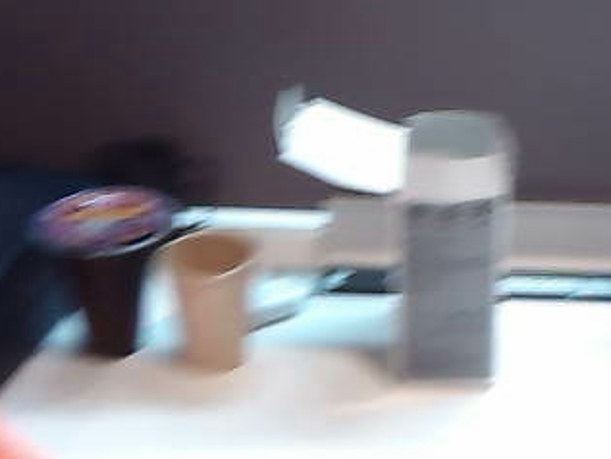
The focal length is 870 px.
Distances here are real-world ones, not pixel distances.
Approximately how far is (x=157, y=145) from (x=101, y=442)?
1.159ft

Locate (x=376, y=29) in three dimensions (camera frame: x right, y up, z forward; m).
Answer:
(0.067, 0.187, 0.821)

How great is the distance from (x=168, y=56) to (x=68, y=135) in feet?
0.45

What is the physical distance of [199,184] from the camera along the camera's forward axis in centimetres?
92.4

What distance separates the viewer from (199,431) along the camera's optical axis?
0.64m

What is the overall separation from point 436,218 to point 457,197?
0.071 ft

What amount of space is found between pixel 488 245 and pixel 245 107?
1.150ft

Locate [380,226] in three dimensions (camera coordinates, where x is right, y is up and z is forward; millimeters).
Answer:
(74, 3, 862)

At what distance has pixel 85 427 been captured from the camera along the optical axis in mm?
656

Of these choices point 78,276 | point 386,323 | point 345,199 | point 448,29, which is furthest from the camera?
point 345,199

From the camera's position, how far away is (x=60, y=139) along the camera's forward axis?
92.6cm

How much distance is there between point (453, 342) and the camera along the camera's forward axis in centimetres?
65.0

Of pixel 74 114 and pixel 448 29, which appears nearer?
pixel 448 29

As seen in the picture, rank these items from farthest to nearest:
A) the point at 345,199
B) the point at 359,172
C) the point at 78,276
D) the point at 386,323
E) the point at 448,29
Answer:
the point at 345,199, the point at 448,29, the point at 386,323, the point at 78,276, the point at 359,172

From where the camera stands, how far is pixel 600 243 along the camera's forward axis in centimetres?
84.8

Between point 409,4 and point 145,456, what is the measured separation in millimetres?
455

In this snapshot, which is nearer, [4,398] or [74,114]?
[4,398]

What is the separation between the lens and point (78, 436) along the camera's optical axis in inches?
25.49

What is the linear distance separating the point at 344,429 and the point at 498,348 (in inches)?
6.33

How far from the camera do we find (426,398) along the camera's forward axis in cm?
65.7

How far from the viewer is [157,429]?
0.65 m

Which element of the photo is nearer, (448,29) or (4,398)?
(4,398)

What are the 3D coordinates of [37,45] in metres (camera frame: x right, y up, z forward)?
(-0.249, 0.174, 0.882)
